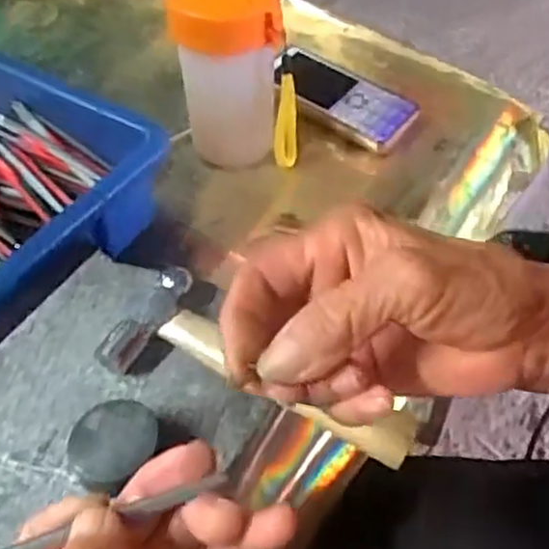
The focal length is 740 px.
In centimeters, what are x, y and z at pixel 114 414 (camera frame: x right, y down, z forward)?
(-6.9, 6.0, 32.7)

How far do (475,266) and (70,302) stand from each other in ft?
0.75

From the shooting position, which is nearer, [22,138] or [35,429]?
[35,429]

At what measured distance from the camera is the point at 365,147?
1.763 ft

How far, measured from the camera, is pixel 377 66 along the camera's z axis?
595 mm

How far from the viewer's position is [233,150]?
1.712 feet

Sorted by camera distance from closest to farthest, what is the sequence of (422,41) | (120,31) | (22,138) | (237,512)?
(237,512)
(22,138)
(120,31)
(422,41)

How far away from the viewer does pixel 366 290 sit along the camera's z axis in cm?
23.6

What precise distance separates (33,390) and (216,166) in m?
0.23

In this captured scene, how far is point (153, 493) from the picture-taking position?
9.12 inches

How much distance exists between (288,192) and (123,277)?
15.9 cm

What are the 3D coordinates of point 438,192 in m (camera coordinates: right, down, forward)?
(0.117, -0.058, 0.518)

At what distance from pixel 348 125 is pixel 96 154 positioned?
0.602 ft

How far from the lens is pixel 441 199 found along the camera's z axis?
513mm

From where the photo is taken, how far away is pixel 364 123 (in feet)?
1.77

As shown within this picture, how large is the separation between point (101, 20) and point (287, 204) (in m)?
0.26

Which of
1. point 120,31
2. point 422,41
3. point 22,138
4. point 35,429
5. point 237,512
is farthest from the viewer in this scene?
point 422,41

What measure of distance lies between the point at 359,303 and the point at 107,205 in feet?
0.75

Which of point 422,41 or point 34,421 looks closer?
point 34,421

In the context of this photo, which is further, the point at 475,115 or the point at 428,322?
the point at 475,115

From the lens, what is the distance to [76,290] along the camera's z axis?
1.296ft

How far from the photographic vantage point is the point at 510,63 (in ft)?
4.68

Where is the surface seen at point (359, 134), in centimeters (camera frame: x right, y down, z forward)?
(6.3, -10.3, 53.8)
